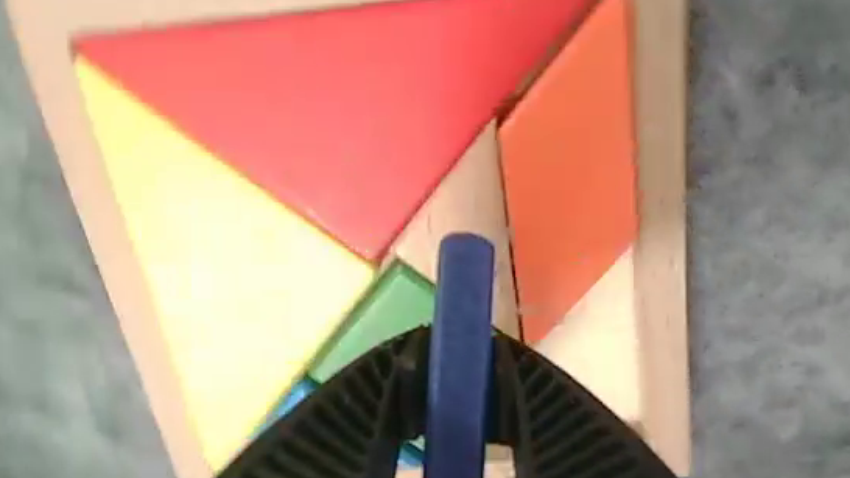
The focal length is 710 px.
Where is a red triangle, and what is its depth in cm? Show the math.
Position in the image: (351, 101)
Opposite edges: (340, 10), (368, 257)
Apparent span = √((368 - 340)² + (257 - 10)²) = 249 px
Actual span ≈ 4.9 cm
Distance from the camera = focal length × actual span / apparent span = 710 × 4.9 / 249 = 14.0 cm
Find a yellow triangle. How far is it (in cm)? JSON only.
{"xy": [212, 270], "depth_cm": 15.1}
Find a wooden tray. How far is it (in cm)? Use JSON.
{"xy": [663, 101], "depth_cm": 13.3}
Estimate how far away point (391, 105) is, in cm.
13.5
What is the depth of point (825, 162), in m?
0.143
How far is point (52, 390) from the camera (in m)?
0.178
